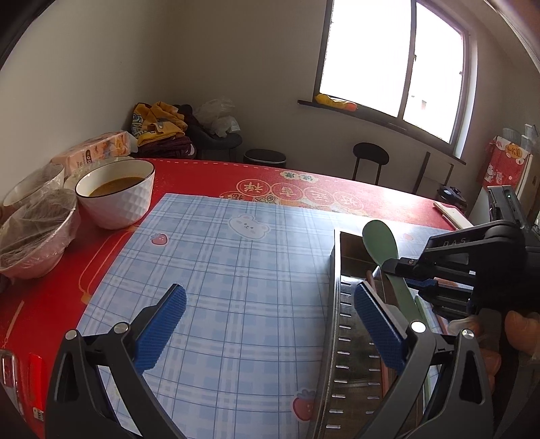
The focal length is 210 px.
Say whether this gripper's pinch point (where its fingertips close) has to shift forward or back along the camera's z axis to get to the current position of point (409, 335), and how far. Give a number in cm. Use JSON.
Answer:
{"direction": "back", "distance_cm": 7.1}

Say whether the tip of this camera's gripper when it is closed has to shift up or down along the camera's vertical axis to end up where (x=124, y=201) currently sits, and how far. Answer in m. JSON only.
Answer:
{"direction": "up", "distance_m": 0.067}

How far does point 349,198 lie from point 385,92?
1.230m

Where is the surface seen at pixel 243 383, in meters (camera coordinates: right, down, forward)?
(-0.021, 0.135, 0.139)

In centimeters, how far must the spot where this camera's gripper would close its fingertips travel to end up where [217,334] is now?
9.6

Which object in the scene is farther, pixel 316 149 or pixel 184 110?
pixel 316 149

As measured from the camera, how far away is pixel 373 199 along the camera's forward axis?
1.600ft

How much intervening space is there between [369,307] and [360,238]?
20.1 centimetres

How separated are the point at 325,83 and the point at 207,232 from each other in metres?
1.300

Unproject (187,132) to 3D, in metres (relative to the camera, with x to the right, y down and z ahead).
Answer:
(-0.370, -0.420, 0.830)

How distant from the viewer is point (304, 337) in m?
0.184

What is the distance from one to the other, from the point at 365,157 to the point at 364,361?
1238mm

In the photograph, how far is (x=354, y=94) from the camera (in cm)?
111.4

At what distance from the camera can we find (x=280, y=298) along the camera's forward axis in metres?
0.221

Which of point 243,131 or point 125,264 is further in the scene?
point 243,131

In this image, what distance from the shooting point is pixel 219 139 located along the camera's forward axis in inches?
36.20

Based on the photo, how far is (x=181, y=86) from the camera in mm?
961

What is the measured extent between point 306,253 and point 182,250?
17.2 cm

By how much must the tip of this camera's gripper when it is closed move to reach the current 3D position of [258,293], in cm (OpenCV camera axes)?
(-1.1, 4.2, 9.3)

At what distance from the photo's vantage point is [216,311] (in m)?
0.197

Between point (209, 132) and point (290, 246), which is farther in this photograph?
point (209, 132)

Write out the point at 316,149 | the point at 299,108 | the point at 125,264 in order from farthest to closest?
the point at 316,149 > the point at 299,108 > the point at 125,264

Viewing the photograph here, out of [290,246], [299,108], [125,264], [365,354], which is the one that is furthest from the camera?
[299,108]

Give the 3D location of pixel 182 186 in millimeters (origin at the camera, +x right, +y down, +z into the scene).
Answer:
(-182, -80, 409)

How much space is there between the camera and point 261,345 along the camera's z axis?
172 mm

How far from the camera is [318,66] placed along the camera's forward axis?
3.107 ft

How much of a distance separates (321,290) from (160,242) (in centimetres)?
22.5
